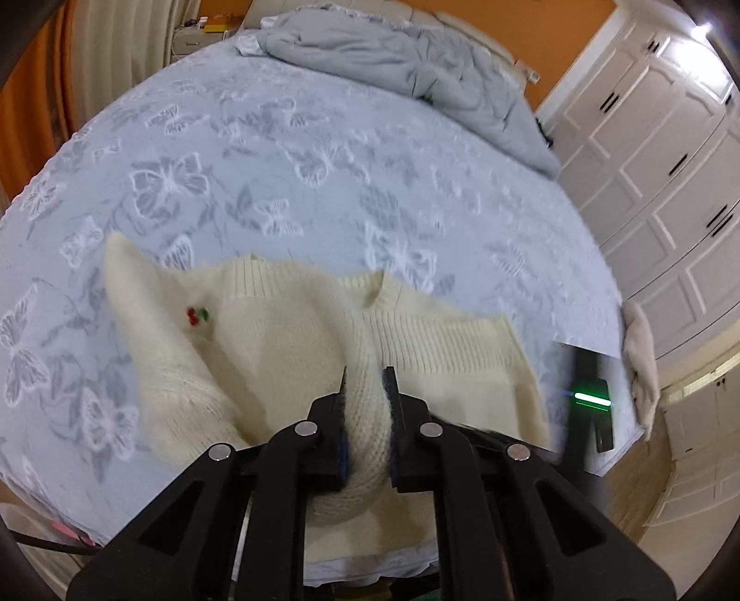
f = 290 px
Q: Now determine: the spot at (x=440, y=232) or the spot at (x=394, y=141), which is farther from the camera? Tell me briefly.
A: The spot at (x=394, y=141) sits farther back.
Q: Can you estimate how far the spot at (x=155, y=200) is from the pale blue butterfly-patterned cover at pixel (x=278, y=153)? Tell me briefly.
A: Roughly 21.5 centimetres in a straight line.
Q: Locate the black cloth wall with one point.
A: This image doesn't seem to have a black cloth wall in it.
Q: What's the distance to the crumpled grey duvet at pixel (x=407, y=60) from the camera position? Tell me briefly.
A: It's about 83.6 centimetres away.
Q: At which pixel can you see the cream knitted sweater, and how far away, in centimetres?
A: (x=444, y=342), 31.3 centimetres
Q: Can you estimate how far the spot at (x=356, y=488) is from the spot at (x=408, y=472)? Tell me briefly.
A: It comes to 2.2 centimetres.
